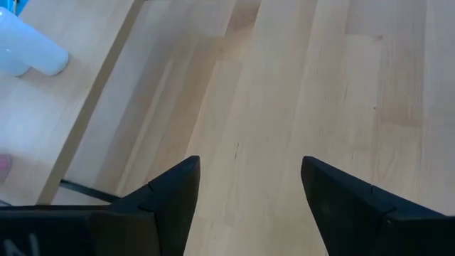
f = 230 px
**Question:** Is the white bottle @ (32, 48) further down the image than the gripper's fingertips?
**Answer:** no

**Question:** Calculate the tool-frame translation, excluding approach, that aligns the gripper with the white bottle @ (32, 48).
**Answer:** 20 centimeters to the left, then 5 centimeters up

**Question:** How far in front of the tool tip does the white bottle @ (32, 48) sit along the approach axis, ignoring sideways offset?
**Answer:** around 14 centimeters

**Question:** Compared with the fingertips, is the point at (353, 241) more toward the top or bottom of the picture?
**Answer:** bottom

